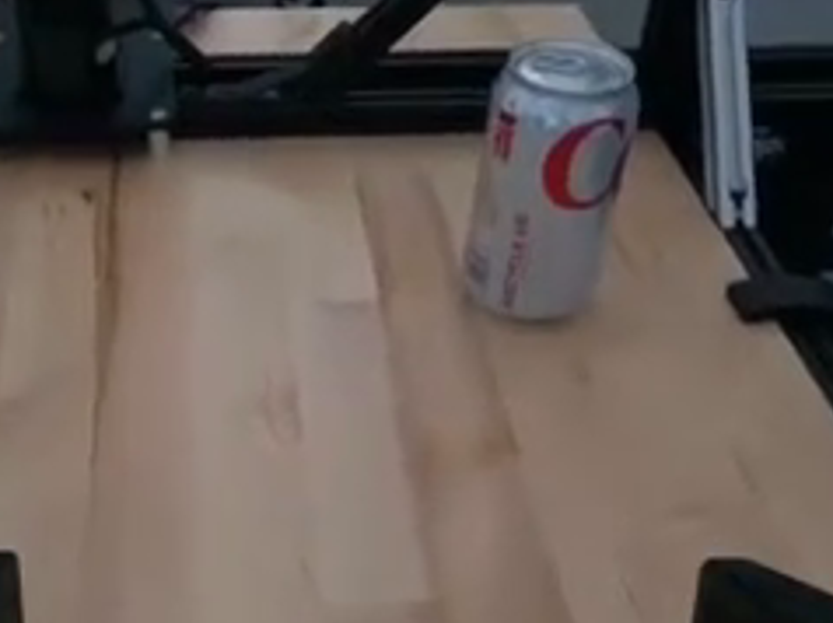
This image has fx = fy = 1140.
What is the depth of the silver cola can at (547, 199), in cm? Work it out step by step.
Real span: about 12.7 cm
Opposite edges: (525, 320), (576, 45)
Span in the image = sqrt((576 - 525)^2 + (320 - 45)^2) = 280 px
Distance = focal length * real span / span in the image = 1140 * 12.7 / 280 = 51.7 cm
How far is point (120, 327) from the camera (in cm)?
54.9
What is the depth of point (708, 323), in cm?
56.0
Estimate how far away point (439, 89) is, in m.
0.705
